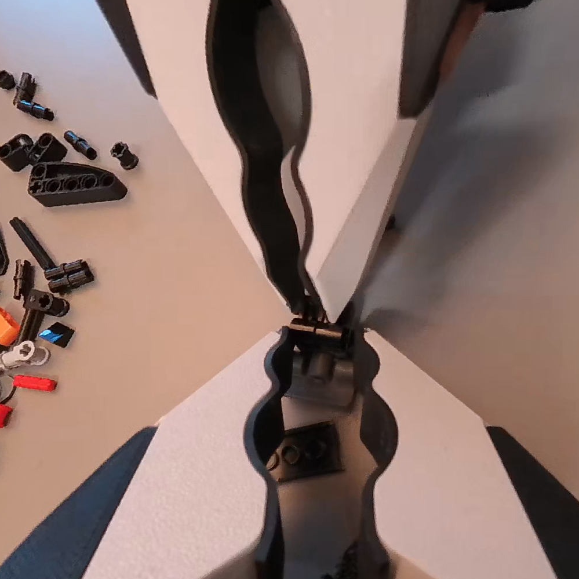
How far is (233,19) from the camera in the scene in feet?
0.362

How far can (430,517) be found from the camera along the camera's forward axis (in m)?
0.067

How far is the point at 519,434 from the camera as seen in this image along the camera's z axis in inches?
5.05

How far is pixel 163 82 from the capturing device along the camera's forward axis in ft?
0.394

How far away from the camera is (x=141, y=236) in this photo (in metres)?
0.194

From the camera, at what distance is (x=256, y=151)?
120mm

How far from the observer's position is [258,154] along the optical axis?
0.120 m

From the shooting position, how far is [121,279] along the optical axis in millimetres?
189

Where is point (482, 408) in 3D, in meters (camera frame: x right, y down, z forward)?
(0.059, 0.038, 0.134)

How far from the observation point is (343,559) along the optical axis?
0.125 meters
